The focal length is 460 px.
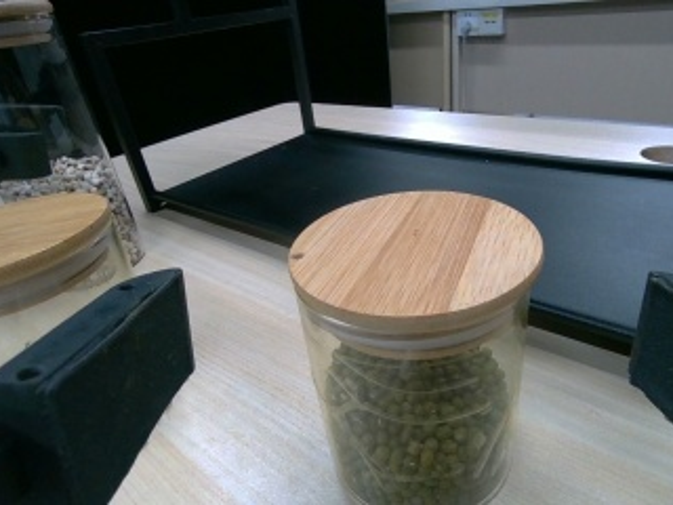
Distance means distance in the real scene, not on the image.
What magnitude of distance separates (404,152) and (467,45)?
1762 millimetres

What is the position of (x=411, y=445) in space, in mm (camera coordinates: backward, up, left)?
(-117, -50, -19)

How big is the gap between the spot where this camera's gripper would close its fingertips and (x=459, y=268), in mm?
14

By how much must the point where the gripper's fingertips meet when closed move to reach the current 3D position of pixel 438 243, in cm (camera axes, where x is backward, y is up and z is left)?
(-0.7, 0.9, -1.1)

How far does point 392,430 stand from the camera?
11.6 centimetres

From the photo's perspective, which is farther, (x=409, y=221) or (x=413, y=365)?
(x=409, y=221)

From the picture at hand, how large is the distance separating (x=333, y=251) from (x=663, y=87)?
189.3 cm

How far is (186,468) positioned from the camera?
6.91 inches

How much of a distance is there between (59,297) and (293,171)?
0.993 ft

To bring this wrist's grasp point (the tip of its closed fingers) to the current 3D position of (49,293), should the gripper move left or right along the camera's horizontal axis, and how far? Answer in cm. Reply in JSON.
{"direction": "left", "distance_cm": 10.6}

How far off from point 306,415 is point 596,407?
0.376 ft

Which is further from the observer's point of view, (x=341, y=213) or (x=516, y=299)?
(x=341, y=213)

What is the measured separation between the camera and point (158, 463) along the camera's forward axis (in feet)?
0.59

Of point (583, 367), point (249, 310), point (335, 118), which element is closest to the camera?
point (583, 367)

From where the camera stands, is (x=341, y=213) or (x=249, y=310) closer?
(x=341, y=213)

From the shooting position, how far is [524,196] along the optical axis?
0.33 metres

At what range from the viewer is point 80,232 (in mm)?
152

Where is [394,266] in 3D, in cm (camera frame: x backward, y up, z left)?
(-11.2, -0.3, -1.4)

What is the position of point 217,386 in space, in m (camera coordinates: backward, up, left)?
(-0.212, -0.061, 0.054)

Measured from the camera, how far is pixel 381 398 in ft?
0.36

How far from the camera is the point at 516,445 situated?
162mm

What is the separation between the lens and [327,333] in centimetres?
10.8

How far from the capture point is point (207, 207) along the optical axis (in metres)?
0.38

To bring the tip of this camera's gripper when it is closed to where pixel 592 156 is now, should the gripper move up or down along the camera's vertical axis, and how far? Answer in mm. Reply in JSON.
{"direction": "up", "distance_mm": 95}

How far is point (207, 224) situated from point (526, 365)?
27.0cm

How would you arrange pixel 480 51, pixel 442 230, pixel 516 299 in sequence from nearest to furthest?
pixel 516 299, pixel 442 230, pixel 480 51

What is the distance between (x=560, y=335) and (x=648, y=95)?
1789 mm
